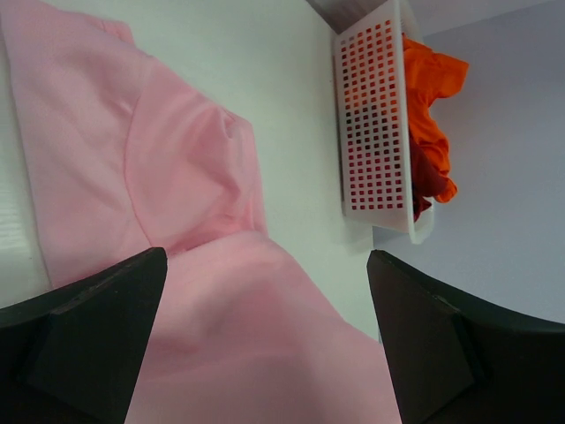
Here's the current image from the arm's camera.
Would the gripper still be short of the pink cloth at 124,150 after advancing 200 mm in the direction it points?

no

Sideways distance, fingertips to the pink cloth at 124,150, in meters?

left: 0.089 m

